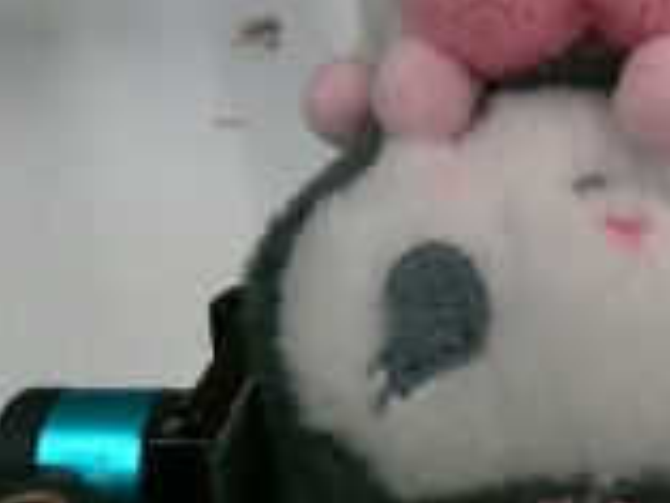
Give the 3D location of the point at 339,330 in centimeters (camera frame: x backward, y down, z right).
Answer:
(-6.1, 0.5, 0.0)

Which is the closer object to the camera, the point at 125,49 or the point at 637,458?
the point at 637,458

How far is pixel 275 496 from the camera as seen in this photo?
0.222ft

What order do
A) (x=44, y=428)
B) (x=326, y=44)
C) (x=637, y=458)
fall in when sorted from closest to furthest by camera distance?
(x=637, y=458) → (x=44, y=428) → (x=326, y=44)

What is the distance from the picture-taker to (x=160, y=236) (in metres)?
0.34

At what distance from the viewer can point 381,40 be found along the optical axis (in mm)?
70

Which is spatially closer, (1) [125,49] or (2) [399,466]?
(2) [399,466]

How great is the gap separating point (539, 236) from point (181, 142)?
318 millimetres

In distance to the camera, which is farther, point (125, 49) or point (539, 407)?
point (125, 49)

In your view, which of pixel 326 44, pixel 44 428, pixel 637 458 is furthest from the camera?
pixel 326 44

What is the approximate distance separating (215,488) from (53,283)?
0.28 metres

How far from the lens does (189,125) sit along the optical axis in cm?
37.1

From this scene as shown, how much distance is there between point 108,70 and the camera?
1.333ft

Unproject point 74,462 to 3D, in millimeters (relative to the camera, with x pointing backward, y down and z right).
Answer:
(-77, 17, -21)

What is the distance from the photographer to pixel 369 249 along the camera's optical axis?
61 millimetres

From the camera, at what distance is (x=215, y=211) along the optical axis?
337 mm

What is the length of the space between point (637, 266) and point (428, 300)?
1.3 centimetres

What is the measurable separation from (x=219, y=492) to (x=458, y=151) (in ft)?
0.09

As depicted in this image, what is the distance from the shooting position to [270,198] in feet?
1.10

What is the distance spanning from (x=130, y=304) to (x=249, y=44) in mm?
136

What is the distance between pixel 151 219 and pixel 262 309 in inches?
11.03

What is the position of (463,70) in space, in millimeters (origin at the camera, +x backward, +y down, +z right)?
(-64, -12, 9)

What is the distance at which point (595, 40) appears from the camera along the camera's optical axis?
60mm
